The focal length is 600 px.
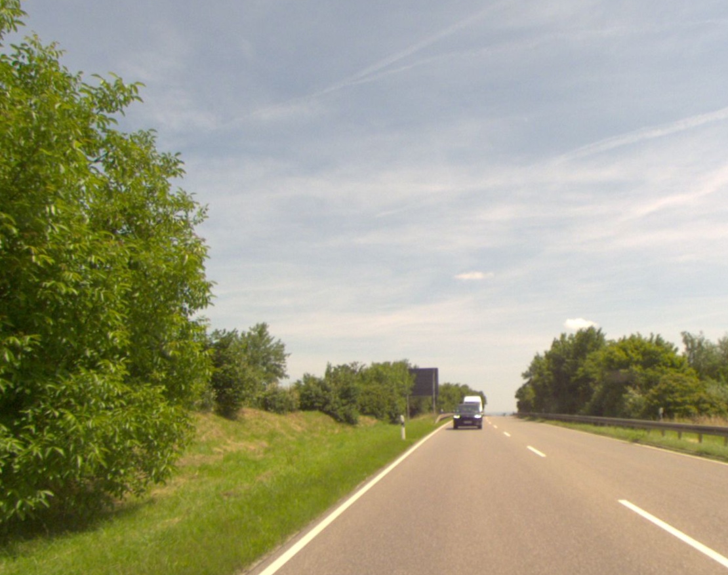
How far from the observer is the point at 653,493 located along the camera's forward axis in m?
9.28

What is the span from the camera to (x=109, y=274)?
7.84 m

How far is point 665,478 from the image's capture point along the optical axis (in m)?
11.2

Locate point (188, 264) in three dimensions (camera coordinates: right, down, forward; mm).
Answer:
(-2457, -244, 9553)

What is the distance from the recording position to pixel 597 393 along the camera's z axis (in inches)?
1756

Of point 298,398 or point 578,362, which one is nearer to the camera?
point 298,398

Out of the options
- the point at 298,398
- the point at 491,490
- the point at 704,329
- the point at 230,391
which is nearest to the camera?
the point at 491,490

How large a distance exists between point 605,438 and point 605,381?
2094cm

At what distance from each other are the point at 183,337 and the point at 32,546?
349 cm

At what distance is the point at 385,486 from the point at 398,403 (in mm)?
37981

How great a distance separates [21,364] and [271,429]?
17393 mm

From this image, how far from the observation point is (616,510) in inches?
309

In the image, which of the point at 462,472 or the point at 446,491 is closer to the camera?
the point at 446,491

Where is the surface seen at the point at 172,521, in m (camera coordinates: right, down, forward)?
(-2.74, 3.43, 8.82)

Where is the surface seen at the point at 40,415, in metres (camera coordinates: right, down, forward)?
(-3.70, 1.56, 7.59)

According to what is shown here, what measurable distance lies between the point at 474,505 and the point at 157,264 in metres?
5.77

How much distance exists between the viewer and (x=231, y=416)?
22.6 metres

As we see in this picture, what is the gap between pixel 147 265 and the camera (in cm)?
854

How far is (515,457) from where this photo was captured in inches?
659

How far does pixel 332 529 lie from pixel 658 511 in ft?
15.4

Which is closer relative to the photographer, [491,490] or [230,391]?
[491,490]

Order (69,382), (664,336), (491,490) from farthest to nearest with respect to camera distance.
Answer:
1. (664,336)
2. (491,490)
3. (69,382)

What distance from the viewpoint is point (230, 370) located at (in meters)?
21.7
